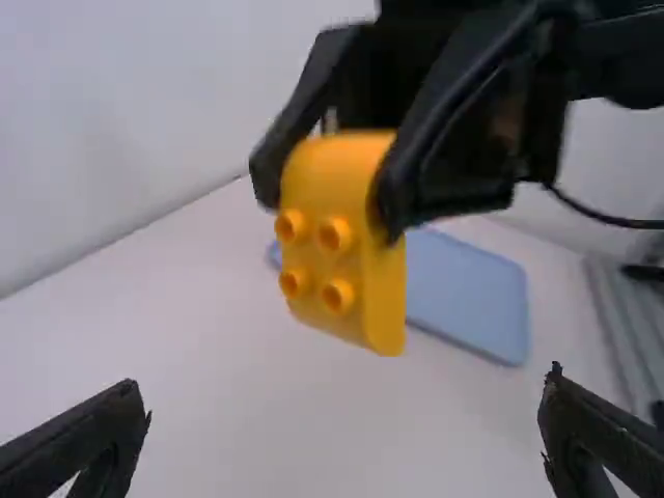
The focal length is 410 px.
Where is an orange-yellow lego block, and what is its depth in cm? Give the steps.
Pixel: (342, 279)
Endpoints: (337, 135), (343, 338)
Size in the image = sqrt((343 - 337)**2 + (338 - 135)**2) = 203 px
Physical size ~ 5.5 cm
Distance = focal length * physical size / size in the image = 410 * 5.5 / 203 = 11.1 cm
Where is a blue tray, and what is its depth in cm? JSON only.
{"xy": [467, 293], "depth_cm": 62.9}
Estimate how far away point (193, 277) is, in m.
0.519
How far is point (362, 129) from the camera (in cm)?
15.1
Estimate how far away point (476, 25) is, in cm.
11.5
